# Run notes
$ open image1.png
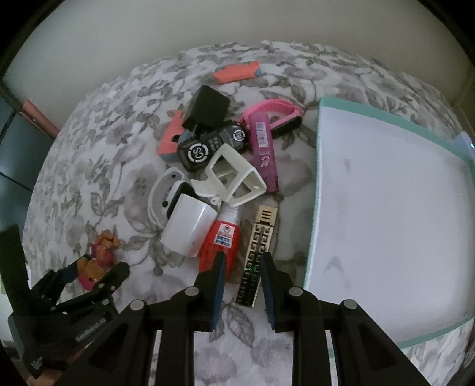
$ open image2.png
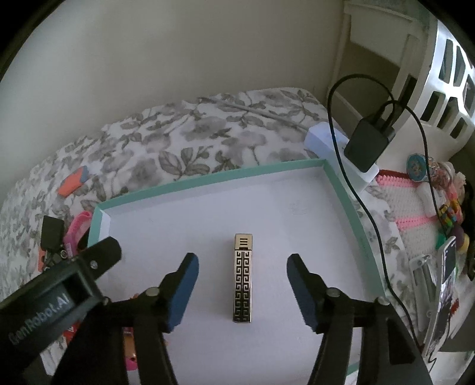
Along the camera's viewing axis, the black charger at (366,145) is 16.7cm out.
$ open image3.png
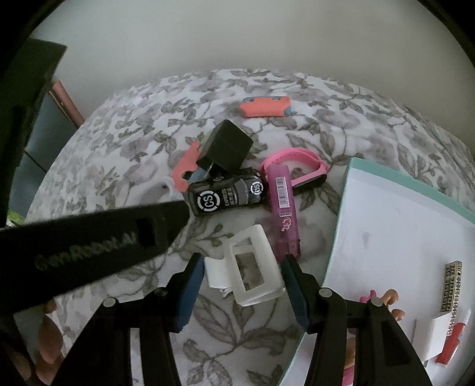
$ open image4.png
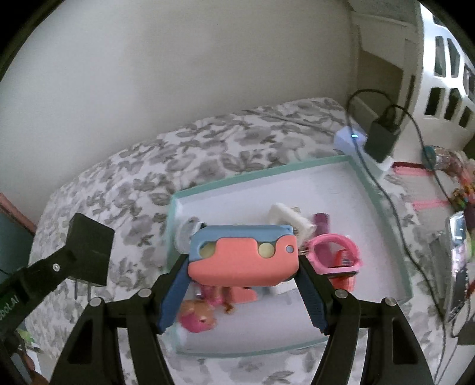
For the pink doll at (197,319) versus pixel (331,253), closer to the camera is the pink doll at (197,319).
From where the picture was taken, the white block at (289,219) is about 19.2cm away.
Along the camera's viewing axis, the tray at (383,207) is 19.1cm out.
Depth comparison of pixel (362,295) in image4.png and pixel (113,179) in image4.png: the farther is pixel (113,179) in image4.png.
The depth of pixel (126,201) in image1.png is 19.7cm.
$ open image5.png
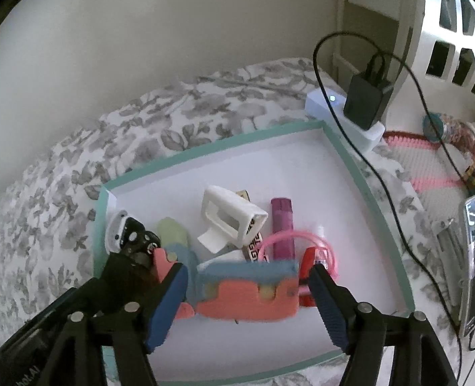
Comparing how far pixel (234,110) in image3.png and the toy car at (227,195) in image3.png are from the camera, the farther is pixel (234,110) in image3.png.
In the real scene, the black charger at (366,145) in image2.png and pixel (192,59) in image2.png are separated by 37.2cm, point to point.
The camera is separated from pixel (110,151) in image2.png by 26.7cm.
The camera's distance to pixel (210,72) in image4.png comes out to 36.3cm.
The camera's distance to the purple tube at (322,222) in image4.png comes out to 22.0cm.
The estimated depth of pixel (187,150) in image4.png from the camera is 37.5cm.
